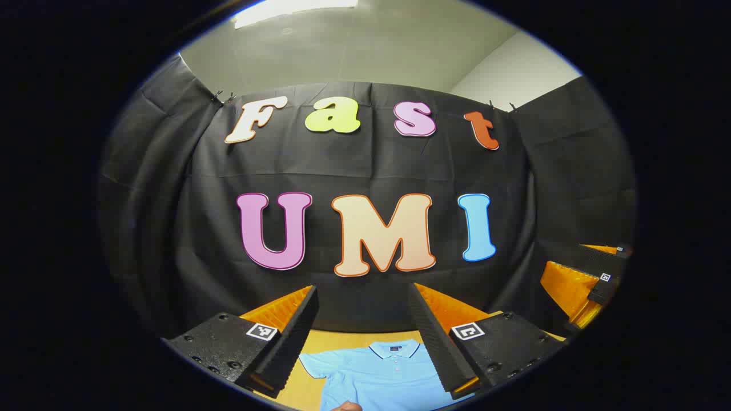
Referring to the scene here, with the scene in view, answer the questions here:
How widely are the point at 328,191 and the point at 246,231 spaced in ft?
1.107

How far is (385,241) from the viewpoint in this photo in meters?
0.555

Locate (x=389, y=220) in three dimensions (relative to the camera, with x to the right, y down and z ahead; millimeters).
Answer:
(76, 41, 570)

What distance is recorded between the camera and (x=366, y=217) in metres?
0.566

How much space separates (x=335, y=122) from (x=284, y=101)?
0.331m

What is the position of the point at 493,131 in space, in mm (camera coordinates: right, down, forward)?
(620, -431, 646)

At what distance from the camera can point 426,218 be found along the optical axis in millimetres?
570

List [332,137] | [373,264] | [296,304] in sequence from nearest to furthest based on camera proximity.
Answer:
[296,304] < [373,264] < [332,137]

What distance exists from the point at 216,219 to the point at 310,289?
0.684 m

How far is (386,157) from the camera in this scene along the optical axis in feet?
2.051

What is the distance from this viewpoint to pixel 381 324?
533 mm

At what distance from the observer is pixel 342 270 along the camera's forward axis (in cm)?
54.2

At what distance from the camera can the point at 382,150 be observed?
2.076 feet

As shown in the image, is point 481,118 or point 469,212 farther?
point 481,118

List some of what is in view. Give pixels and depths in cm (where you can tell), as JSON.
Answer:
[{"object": "light blue polo shirt", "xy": [380, 374]}, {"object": "tan table", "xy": [320, 342], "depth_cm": 46.9}, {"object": "black cloth wall", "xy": [365, 171], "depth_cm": 60.9}]

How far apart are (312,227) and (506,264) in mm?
762

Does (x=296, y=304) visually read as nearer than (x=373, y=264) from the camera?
Yes

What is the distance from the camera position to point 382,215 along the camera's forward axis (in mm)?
573
